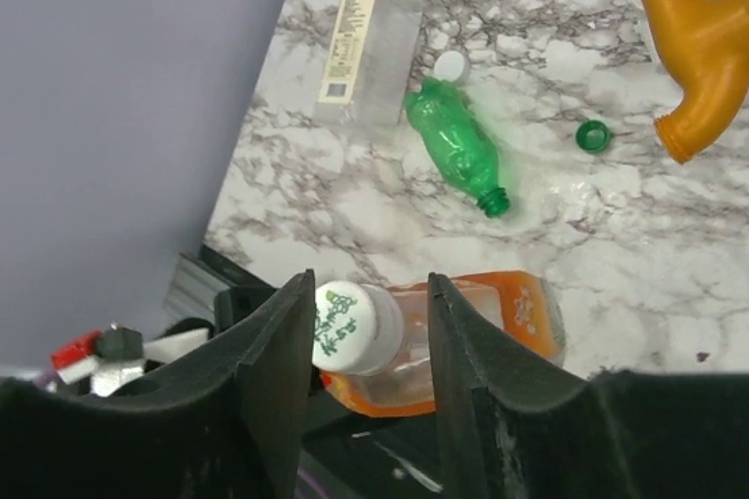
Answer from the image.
Toward the slim green bottle at (463,153), the white cap at (360,318) must move in the image in this vertical direction: up.
Sliding the slim green bottle at (463,153) over to the orange bottle at (369,354) would move it in the image in this vertical direction: down.
versus the orange bottle at (369,354), the slim green bottle at (463,153) in camera depth: farther
the depth move for the white cap at (360,318) to reach the slim green bottle at (463,153), relative to the camera, is farther
